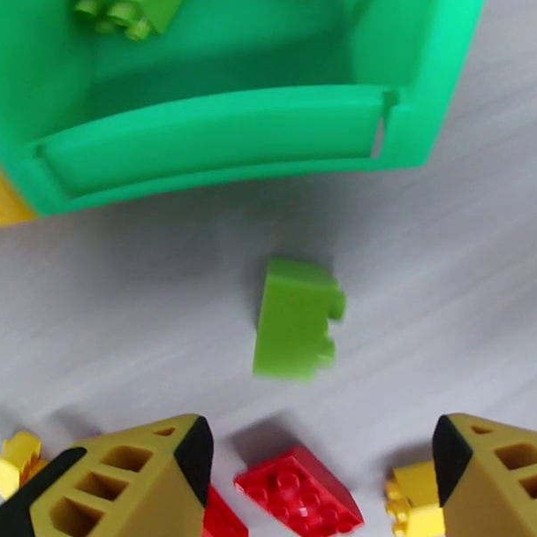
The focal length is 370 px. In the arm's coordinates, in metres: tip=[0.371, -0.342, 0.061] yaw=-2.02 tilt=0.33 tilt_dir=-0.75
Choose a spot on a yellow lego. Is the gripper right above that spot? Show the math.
Yellow lego: at (411, 489)
Where the gripper would land: (303, 367)
Offset right in the picture ≈ 0.049 m
Offset up in the picture ≈ -0.065 m
Picture right, in the arm's axes = (cos(yaw), sin(yaw)) = (cos(-2.02), sin(-2.02)) = (-0.434, -0.901)
Picture up, in the arm's axes = (-sin(yaw), cos(yaw)) = (0.901, -0.434)
Move = offset right × picture right + offset up × picture up = 0.049 × (-0.434, -0.901) + (-0.065) × (0.901, -0.434) = (-0.080, -0.016) m
Goal = tip + move = (0.371, -0.342) + (-0.080, -0.016) = (0.291, -0.358) m
Length of the move = √((-0.080)² + (-0.016)²) = 0.082 m
Lined up (within 0.02 m)? 0.082 ≥ 0.02, so no
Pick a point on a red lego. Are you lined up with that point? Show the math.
Red lego: at (291, 485)
Where the gripper would land: (303, 367)
Offset right in the picture ≈ -0.006 m
Offset up in the picture ≈ -0.046 m
Picture right, in the arm's axes = (cos(yaw), sin(yaw)) = (cos(-2.02), sin(-2.02)) = (-0.434, -0.901)
Picture up, in the arm's axes = (-sin(yaw), cos(yaw)) = (0.901, -0.434)
Move = offset right × picture right + offset up × picture up = -0.006 × (-0.434, -0.901) + (-0.046) × (0.901, -0.434) = (-0.039, 0.025) m
Goal = tip + move = (0.371, -0.342) + (-0.039, 0.025) = (0.332, -0.317) m
Length of the move = √((-0.039)² + 0.025²) = 0.046 m
Lined up (within 0.02 m)? 0.046 ≥ 0.02, so no
